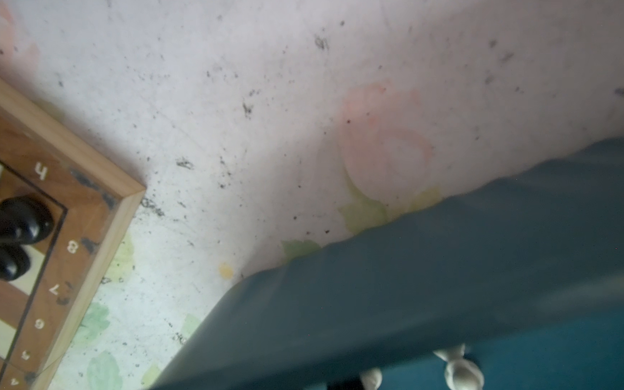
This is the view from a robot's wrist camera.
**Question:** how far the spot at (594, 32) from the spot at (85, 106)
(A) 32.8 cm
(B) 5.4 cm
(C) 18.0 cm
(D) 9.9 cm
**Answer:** C

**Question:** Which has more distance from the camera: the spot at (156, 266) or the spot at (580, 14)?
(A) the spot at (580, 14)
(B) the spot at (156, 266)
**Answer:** B

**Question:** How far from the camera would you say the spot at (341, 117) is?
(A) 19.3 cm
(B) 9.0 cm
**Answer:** B

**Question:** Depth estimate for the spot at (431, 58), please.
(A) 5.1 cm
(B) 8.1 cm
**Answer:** B

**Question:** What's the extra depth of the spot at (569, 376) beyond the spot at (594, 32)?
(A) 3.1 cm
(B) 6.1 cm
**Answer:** A

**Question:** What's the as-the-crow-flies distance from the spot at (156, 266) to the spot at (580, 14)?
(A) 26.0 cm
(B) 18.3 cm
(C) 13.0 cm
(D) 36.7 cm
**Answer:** B

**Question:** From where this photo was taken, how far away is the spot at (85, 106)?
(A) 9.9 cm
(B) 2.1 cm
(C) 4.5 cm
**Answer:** A

